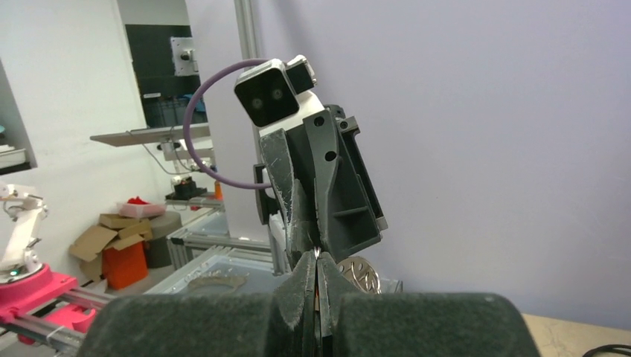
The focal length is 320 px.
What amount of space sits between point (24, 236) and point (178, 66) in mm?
643

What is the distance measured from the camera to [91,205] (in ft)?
7.64

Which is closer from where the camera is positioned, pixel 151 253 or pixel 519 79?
pixel 519 79

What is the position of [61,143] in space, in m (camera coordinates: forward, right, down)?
(2.154, -1.755, -0.263)

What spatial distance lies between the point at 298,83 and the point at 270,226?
0.39 metres

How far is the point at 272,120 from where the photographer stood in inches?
10.34

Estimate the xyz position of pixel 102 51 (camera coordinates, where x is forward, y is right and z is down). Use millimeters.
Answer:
(2358, -1618, -969)

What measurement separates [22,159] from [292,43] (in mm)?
2222

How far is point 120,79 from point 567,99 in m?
2.87

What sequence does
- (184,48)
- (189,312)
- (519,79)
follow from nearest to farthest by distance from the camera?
(189,312) → (519,79) → (184,48)

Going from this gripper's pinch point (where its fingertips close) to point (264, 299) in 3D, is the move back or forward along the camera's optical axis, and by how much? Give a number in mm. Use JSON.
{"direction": "back", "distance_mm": 113}

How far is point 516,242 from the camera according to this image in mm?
621

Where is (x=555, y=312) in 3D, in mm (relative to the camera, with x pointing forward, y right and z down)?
(621, 455, 252)

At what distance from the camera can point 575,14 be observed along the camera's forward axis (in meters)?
0.49

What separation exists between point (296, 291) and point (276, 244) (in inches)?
29.81

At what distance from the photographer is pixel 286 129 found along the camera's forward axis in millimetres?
258

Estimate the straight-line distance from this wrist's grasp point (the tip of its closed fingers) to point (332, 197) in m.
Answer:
0.05

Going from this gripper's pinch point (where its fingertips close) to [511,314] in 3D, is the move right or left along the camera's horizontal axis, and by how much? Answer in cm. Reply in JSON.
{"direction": "right", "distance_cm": 2.1}

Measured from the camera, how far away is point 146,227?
236.8 centimetres

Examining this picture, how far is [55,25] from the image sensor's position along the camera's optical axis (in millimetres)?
2095

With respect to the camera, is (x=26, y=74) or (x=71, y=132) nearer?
(x=26, y=74)

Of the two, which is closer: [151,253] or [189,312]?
[189,312]

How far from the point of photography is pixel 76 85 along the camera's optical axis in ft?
7.29

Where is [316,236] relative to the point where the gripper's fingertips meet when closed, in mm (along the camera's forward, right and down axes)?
(46, -1, 6)

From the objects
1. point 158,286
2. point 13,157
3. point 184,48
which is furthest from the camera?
point 13,157

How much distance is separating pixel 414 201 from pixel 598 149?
12.57 inches

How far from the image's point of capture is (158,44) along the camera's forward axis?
3.376 ft
